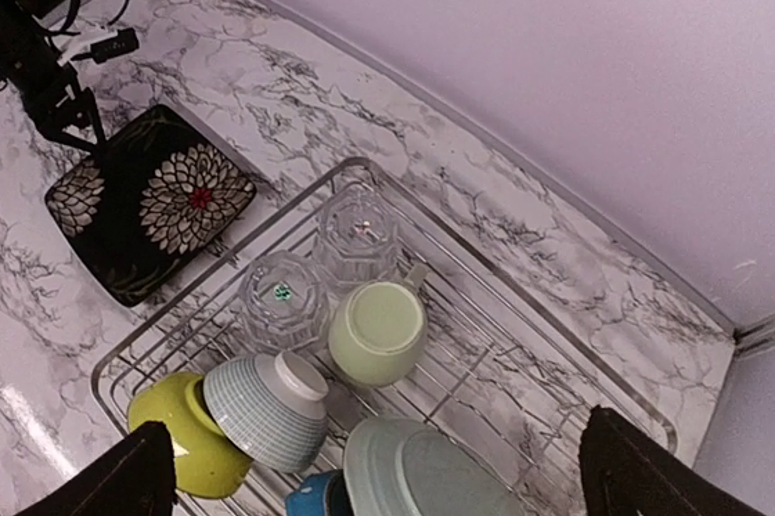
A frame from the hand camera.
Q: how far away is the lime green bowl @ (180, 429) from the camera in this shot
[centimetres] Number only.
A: 29.3
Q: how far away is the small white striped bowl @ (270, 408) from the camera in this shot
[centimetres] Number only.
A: 31.3
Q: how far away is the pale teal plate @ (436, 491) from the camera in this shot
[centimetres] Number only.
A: 27.8
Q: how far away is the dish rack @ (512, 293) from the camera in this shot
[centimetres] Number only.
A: 49.7
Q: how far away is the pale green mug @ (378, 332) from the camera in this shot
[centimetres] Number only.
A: 33.3
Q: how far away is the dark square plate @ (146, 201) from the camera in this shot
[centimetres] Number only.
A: 48.8
